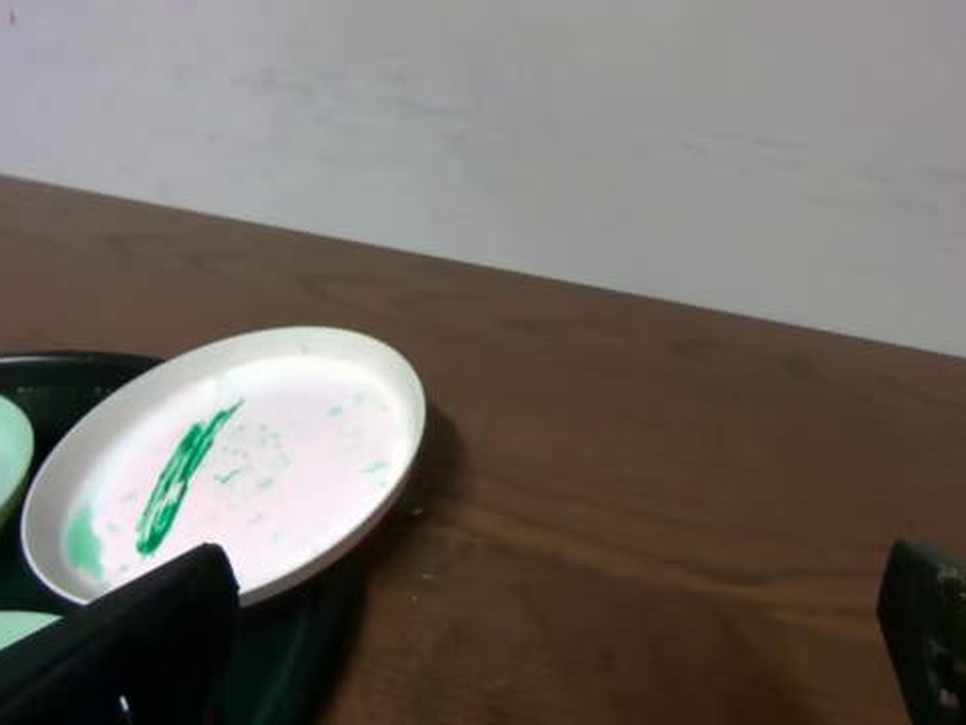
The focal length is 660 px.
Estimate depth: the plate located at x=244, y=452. About 33.2cm.
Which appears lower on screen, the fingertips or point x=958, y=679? Point x=958, y=679.
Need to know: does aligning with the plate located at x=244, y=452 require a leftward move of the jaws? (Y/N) Y
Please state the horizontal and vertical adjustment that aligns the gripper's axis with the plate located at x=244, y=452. Left: 15.5cm, down: 11.0cm.
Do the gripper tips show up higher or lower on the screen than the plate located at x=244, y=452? Lower.
